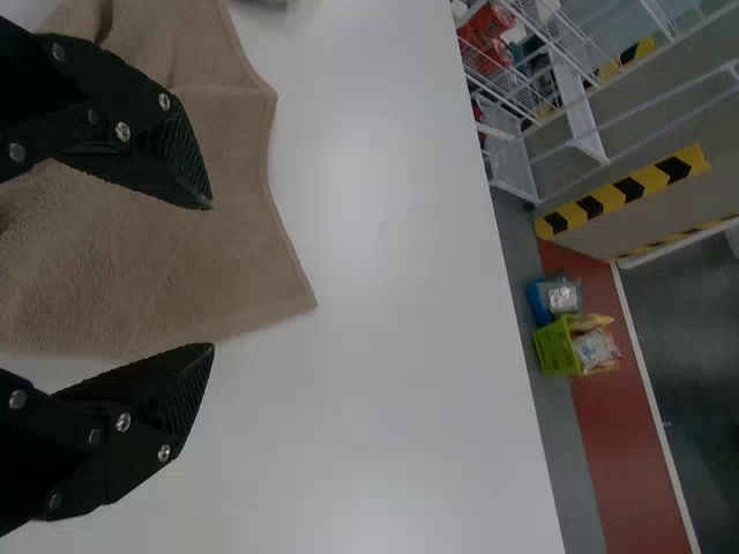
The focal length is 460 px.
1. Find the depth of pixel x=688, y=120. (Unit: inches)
About 74.8 inches from the camera.
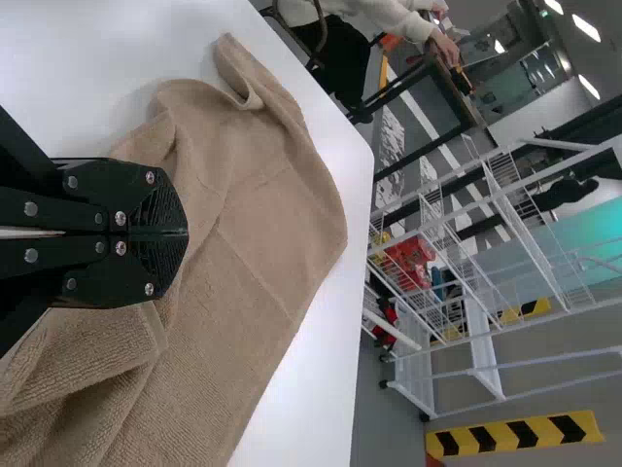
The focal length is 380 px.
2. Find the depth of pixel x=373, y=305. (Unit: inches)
About 78.5 inches from the camera.
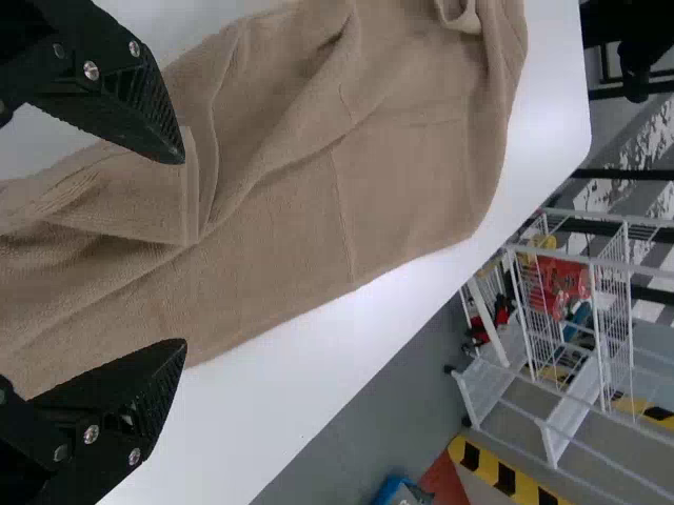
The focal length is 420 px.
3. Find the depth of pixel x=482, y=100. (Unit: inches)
About 19.4 inches from the camera.
